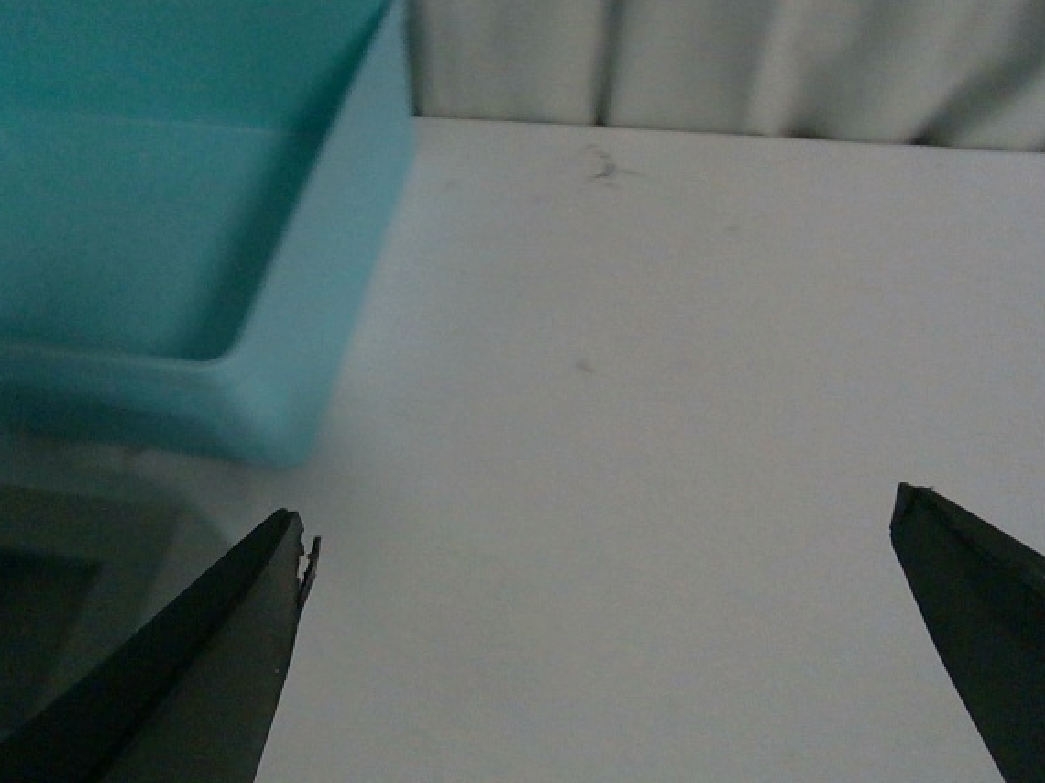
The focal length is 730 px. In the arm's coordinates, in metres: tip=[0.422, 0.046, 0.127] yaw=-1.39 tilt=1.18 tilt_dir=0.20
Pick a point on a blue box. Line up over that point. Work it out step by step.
Blue box: pixel (167, 151)
Spot straight below the gripper: (550, 758)
Error right in the picture ≈ -0.232 m
Error up in the picture ≈ 0.331 m
Picture right, in the arm's axes = (cos(yaw), sin(yaw)) = (cos(-1.39), sin(-1.39)) = (0.180, -0.984)
Picture up, in the arm's axes = (-sin(yaw), cos(yaw)) = (0.984, 0.180)
Move = error right × picture right + error up × picture up = -0.232 × (0.180, -0.984) + 0.331 × (0.984, 0.180) = (0.284, 0.288) m
Target = tip + move = (0.422, 0.046) + (0.284, 0.288) = (0.706, 0.334) m
Distance to move = √(0.284² + 0.288²) = 0.404 m
Lined up before the move (within 0.02 m)? 0.404 ≥ 0.02, so no
